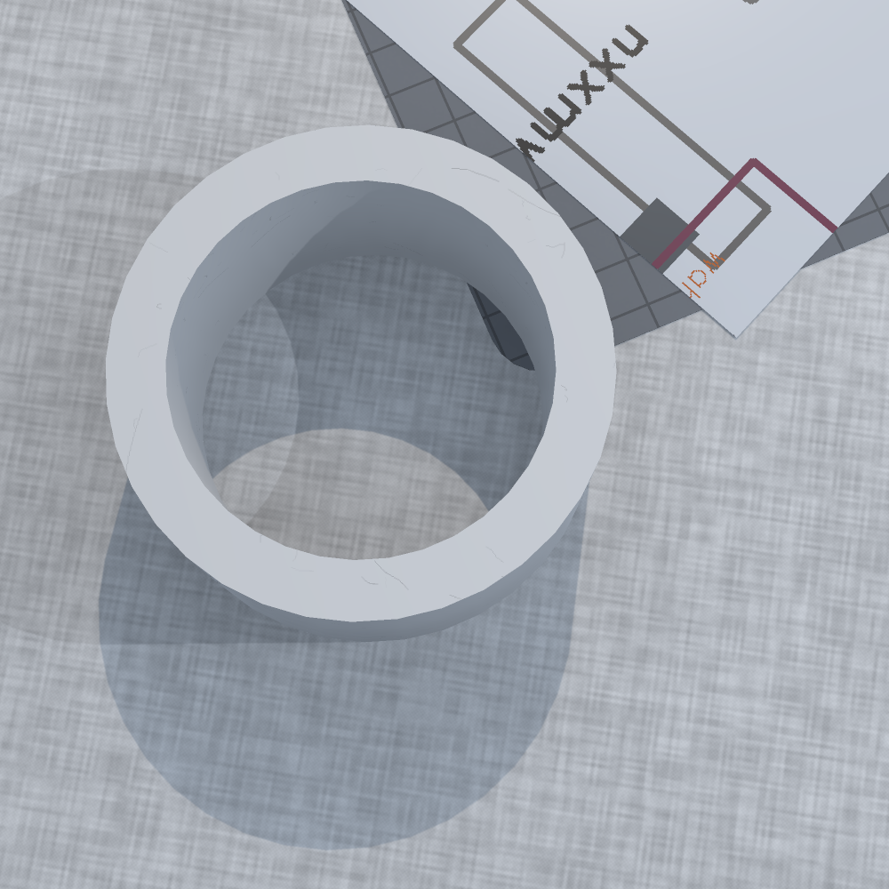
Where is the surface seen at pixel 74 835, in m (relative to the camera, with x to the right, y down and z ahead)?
(-0.079, 0.083, 0.352)

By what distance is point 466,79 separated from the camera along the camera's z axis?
0.384 meters

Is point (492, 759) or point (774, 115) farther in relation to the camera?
point (774, 115)

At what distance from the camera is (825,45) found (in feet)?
1.264

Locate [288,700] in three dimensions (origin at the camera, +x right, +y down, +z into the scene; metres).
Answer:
(-0.034, 0.055, 0.357)

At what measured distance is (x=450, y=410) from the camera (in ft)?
1.212

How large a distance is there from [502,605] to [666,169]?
10.7 centimetres

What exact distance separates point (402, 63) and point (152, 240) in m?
0.090

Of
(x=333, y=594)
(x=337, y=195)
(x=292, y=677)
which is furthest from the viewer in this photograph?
(x=292, y=677)

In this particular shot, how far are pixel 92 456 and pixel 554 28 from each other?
145 mm

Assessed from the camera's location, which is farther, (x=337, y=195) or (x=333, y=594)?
(x=337, y=195)

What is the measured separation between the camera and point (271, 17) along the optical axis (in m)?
0.388

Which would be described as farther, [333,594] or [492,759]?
[492,759]

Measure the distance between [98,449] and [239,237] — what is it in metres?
0.065

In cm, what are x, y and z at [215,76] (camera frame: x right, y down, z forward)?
(-5.3, -8.6, 38.5)

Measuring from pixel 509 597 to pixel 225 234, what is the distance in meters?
0.101

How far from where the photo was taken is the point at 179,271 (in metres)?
0.326

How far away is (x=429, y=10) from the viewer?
38.8 cm

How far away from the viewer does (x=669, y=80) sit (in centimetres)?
38.4

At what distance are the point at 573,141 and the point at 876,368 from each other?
8.6 centimetres

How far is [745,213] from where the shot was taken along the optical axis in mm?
377

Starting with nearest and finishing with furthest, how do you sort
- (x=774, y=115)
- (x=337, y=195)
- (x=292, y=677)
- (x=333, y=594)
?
1. (x=333, y=594)
2. (x=337, y=195)
3. (x=292, y=677)
4. (x=774, y=115)

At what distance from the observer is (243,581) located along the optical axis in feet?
1.028
